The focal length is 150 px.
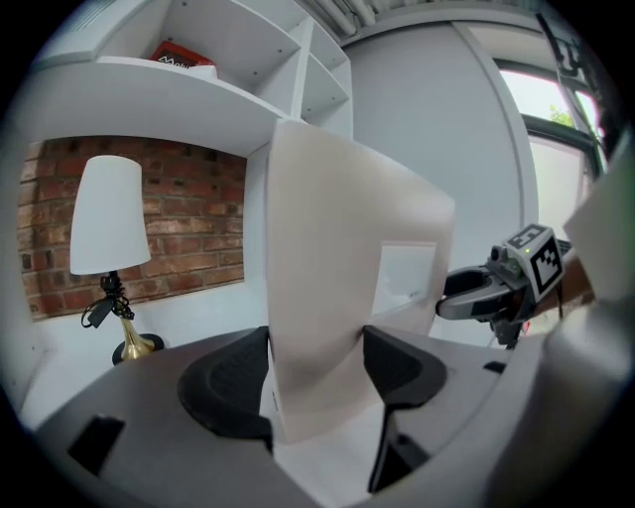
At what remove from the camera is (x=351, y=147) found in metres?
0.070

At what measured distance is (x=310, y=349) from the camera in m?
0.079

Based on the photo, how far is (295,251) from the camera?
0.072 m

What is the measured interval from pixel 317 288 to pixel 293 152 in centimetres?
6.9

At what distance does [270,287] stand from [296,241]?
27 millimetres

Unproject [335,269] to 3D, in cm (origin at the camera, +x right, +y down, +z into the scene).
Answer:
(1.1, 0.9, 8.4)

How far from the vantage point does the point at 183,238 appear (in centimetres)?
37.4

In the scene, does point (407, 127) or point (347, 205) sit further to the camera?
point (407, 127)

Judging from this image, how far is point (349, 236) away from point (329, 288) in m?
0.030

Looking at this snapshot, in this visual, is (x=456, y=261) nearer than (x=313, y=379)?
No

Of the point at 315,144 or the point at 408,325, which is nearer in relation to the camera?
the point at 315,144

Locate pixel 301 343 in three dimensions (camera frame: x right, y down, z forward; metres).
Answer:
(-0.009, 0.051, 0.076)

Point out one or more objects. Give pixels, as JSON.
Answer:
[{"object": "red box", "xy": [183, 58]}]

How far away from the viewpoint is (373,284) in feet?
0.297

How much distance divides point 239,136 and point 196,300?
1.541 ft

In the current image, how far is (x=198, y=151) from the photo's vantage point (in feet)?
1.161

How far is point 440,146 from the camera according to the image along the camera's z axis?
1.776 feet

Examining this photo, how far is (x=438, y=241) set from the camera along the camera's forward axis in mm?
116
